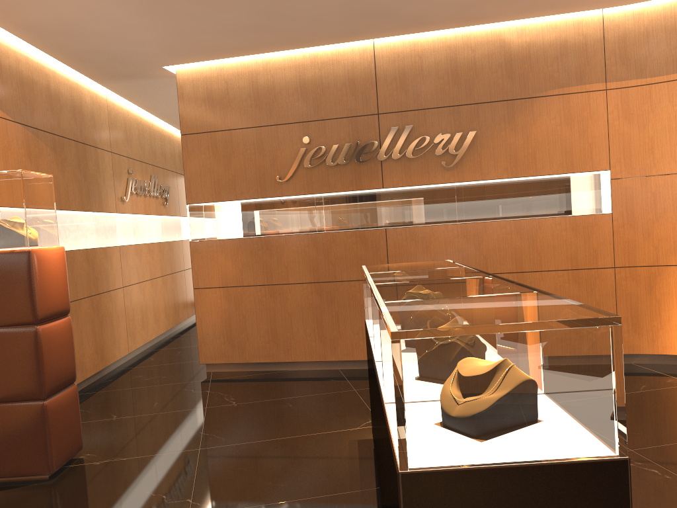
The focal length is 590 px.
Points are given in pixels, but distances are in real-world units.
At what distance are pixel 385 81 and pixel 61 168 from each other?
335cm

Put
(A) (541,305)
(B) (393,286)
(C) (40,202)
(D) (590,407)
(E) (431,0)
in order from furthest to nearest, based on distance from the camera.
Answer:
(E) (431,0) > (C) (40,202) > (B) (393,286) > (A) (541,305) > (D) (590,407)

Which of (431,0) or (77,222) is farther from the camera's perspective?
(77,222)

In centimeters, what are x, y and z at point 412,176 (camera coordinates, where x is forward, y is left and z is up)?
(586, -74, 77)

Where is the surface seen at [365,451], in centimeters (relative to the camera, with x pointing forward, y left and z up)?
(390, -18, -131)

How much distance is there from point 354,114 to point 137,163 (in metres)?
3.62

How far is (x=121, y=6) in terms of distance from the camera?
14.9 feet

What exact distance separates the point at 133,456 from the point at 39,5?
339 cm

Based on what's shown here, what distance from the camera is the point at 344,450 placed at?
394 centimetres

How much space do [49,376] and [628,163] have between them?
5.13 metres

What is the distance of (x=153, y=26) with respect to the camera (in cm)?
499

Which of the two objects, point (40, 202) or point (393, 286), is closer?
point (393, 286)

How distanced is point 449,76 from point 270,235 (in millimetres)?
2423

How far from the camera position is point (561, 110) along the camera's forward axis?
18.2ft

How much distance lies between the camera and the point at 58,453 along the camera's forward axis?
3.84 meters

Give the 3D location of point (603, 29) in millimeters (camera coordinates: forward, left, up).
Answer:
(5440, -2463, 2083)

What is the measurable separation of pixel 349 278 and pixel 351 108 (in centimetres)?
172

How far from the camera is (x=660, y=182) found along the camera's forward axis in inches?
211

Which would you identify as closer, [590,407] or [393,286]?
[590,407]

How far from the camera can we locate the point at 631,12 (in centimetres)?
536

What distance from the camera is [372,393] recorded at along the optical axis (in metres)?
3.33

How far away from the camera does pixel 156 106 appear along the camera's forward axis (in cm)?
802

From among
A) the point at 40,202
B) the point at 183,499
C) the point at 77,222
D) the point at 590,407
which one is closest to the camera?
the point at 590,407
